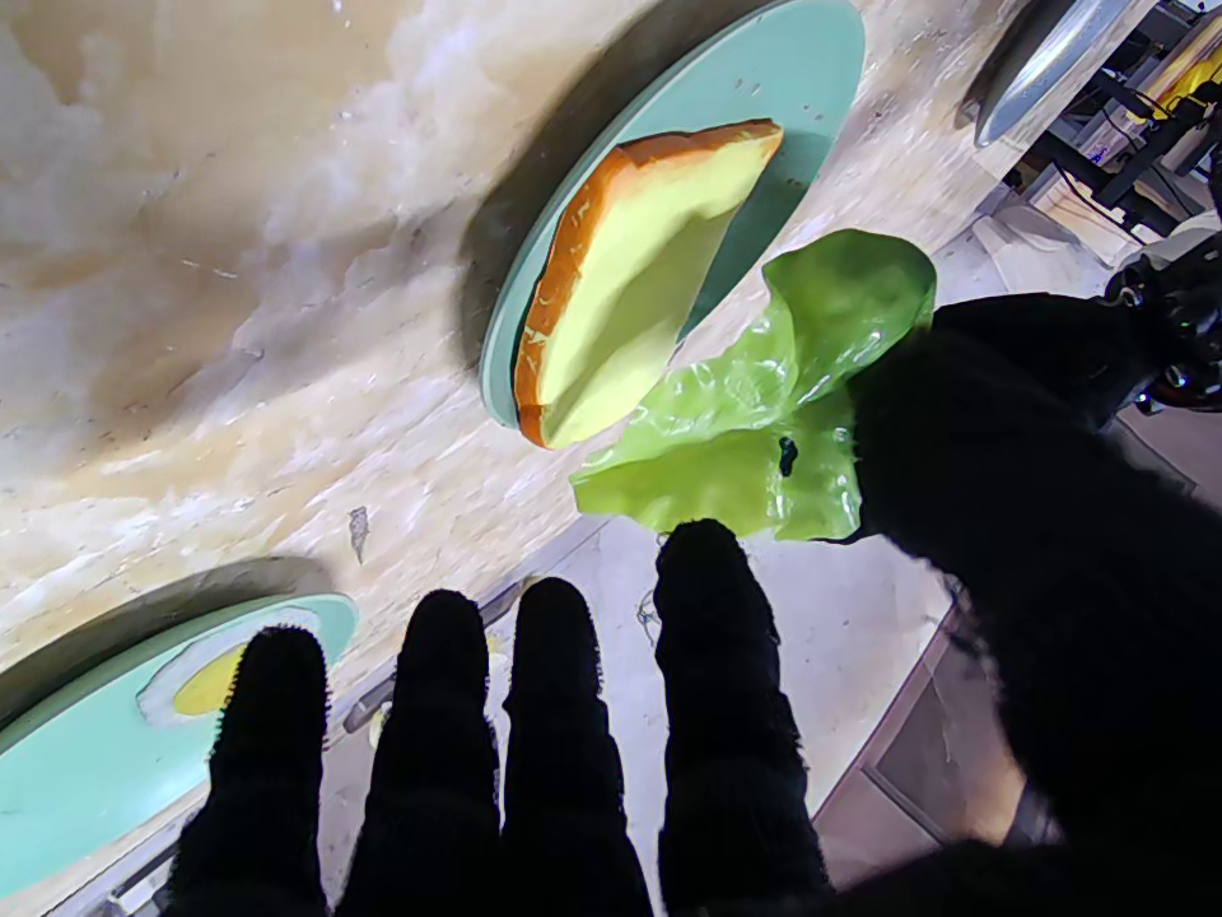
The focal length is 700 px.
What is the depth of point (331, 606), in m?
0.293
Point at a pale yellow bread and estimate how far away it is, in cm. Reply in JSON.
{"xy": [654, 205], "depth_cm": 22.0}
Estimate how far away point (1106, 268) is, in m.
1.010
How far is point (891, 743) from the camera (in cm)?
60.1
